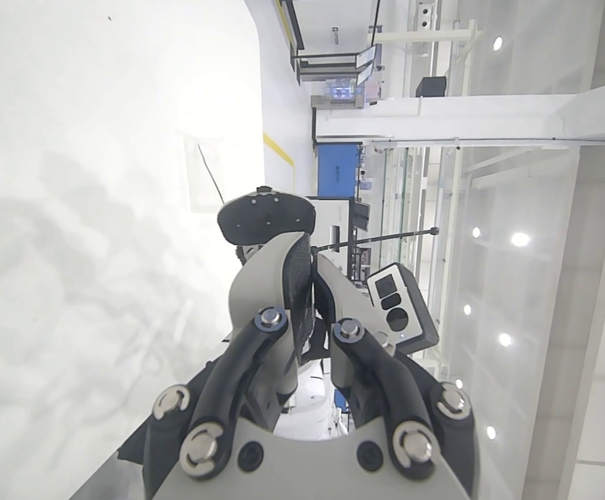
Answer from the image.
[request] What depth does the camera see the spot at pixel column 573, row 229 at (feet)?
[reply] 9.2 feet from the camera.
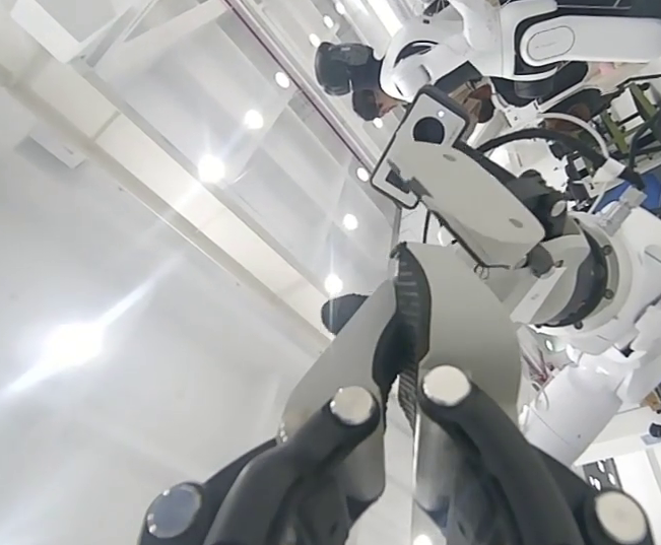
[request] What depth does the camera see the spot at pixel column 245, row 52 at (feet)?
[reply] 23.2 feet from the camera.
